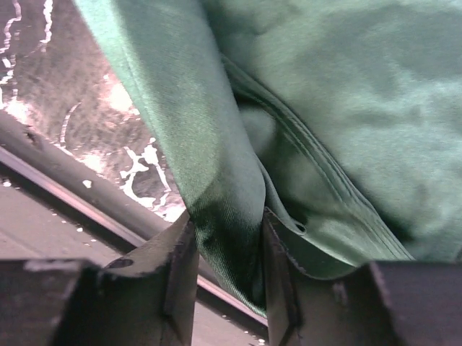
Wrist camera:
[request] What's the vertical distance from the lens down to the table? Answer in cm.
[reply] 13.2 centimetres.
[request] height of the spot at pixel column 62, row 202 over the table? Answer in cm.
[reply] 0.0 centimetres.
